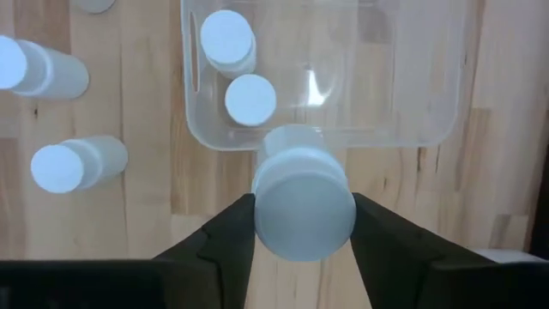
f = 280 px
(1) Please tell me the depth of the white pill bottle at (305,214) as seen from the camera.
1) 15.1 cm
2) 9.4 cm
3) 3.7 cm
4) 5.9 cm
Solution: 2) 9.4 cm
(2) Is pixel (246,80) at a shallower depth than pixel (172,136)?
1) No
2) Yes
Solution: 2) Yes
(3) For pixel (28,114) and pixel (27,52), how much farther from the camera is the first?
1) 6.5 cm
2) 12.2 cm
Solution: 1) 6.5 cm
(4) Which object, pixel (279,184) or pixel (131,216), has more distance to the camera?
1) pixel (131,216)
2) pixel (279,184)
Solution: 1) pixel (131,216)
